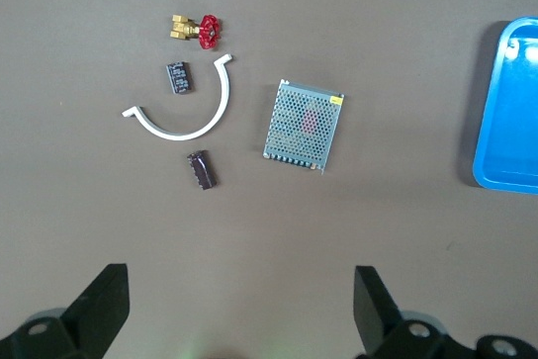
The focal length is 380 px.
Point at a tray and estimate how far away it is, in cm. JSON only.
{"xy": [530, 108], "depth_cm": 60.2}
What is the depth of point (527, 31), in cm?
56.7
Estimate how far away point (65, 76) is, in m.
0.63
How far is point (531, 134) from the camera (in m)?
0.61
